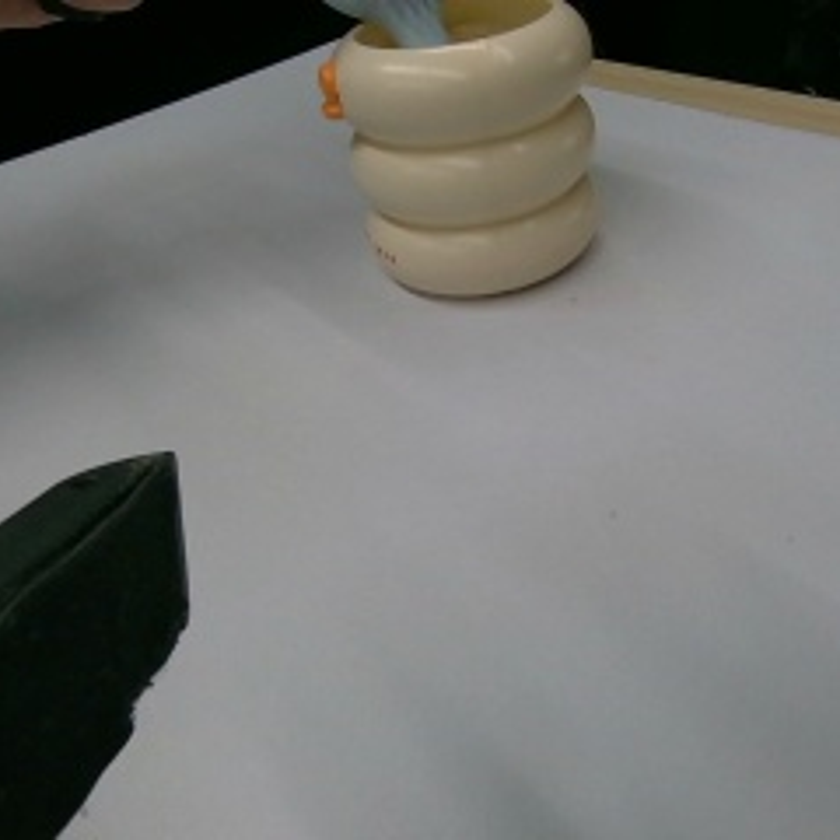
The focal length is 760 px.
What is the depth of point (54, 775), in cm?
6.6
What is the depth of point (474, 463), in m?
0.25
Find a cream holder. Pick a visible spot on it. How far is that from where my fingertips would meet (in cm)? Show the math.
Where the fingertips would meet: pixel (538, 464), depth: about 11.2 cm
Cream holder: pixel (467, 113), depth: about 26.8 cm
Ahead = object depth - fingertip depth = 26.8 - 11.2 = 15.6 cm
Right of the fingertips: about -1.3 cm
Down from the fingertips: about -11.5 cm
Total distance = sqrt(ahead^2 + right^2 + down^2) = sqrt(15.6^2 + (-1.3)^2 + (-11.5)^2) = 19.4 cm
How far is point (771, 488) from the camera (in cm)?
22.4
